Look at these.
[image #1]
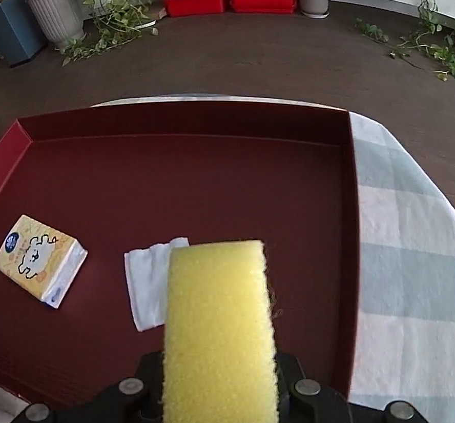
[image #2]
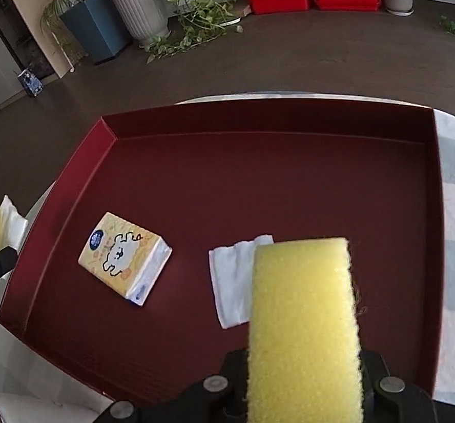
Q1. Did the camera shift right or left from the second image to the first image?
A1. right

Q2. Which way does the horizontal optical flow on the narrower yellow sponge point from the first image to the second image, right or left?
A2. right

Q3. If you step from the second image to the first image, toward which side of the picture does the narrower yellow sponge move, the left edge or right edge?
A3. left edge

